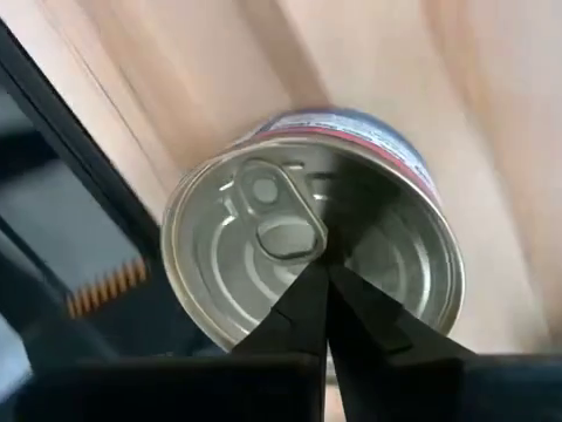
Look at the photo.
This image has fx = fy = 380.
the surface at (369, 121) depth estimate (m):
0.106
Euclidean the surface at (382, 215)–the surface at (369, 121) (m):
0.027
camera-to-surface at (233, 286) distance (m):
0.117
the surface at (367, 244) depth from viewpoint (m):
0.102
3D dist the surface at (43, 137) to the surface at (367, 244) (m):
0.122
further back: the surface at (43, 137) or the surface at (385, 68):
surface at (43, 137)
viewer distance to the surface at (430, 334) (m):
0.064
